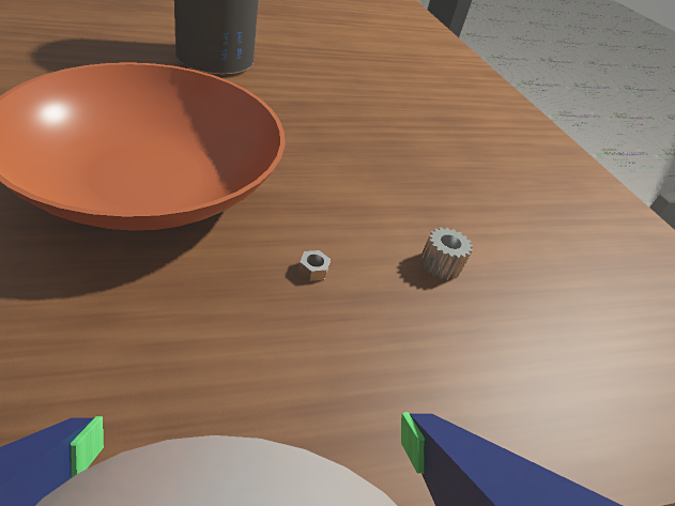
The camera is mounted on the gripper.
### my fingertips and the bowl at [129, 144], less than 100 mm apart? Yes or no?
no

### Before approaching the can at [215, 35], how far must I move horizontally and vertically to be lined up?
48 mm to the left and 227 mm up in the end effector's frame.

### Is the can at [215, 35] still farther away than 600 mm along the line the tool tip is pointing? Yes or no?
no

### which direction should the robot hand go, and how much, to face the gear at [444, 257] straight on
Just 104 mm to the right and 47 mm up.

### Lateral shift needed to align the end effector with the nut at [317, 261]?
Roughly 30 mm to the right for the nut at [317, 261].

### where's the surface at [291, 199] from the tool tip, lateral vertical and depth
You'd move 16 mm to the right, 82 mm up and 177 mm forward.

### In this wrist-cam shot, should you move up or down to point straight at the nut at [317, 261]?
Move up in the image.

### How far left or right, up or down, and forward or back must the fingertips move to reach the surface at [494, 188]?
That's 173 mm to the right, 92 mm up and 220 mm forward.

